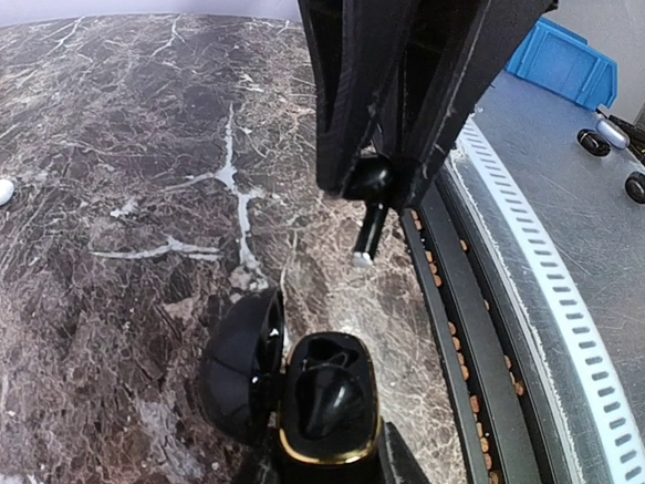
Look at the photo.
Need to know the nearer one: the spot at 168,444 or the spot at 200,99.
A. the spot at 200,99
B. the spot at 168,444
B
I want to know how far the spot at 249,420 is from the camera.
A. 63 mm
B. 139 mm
C. 29 mm
A
For the spot at 24,367 and the spot at 466,57, whose distance to the camera is larger?
A. the spot at 466,57
B. the spot at 24,367
B
Is the separation between the spot at 386,230 and the camera under 500 mm?
A. Yes
B. No
A
depth of the spot at 169,369
A. 213 mm
B. 148 mm
C. 103 mm
B
Distance between the spot at 466,57 and the spot at 249,420 please
A. 91 mm
B. 42 mm
A
distance from the spot at 169,369 to the spot at 386,230?
A. 485 mm
B. 267 mm
C. 81 mm
D. 148 mm
D
